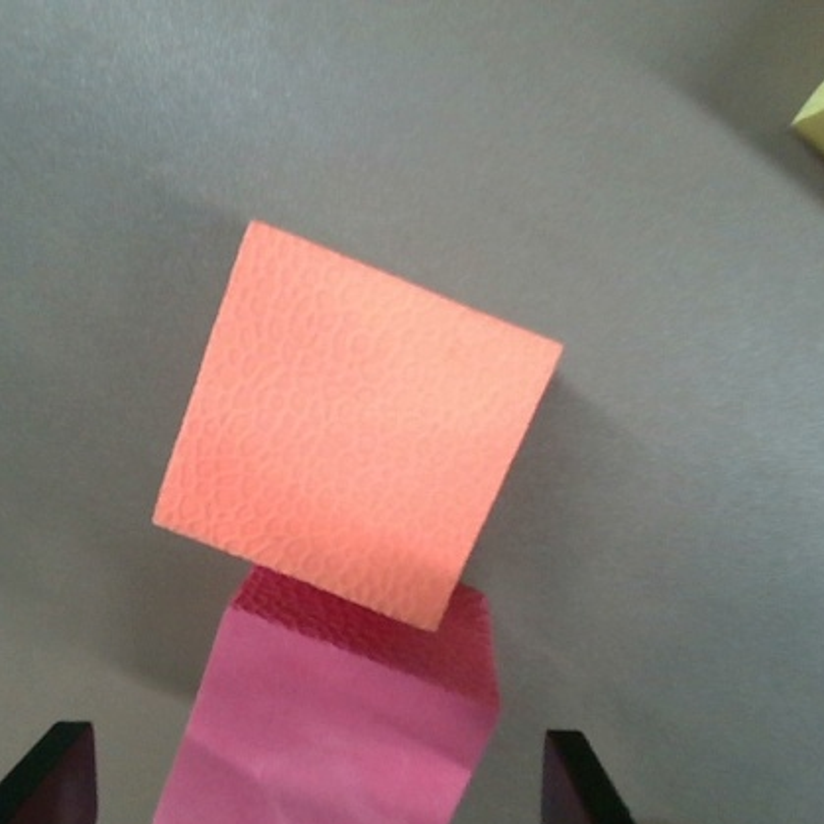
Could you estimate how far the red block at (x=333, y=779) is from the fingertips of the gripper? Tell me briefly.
The red block at (x=333, y=779) lies roughly 0.2 in from the fingertips.
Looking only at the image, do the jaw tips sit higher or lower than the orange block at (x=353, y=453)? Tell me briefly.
In the image, the jaw tips appear lower than the orange block at (x=353, y=453).
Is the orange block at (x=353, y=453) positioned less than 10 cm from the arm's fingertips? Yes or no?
yes
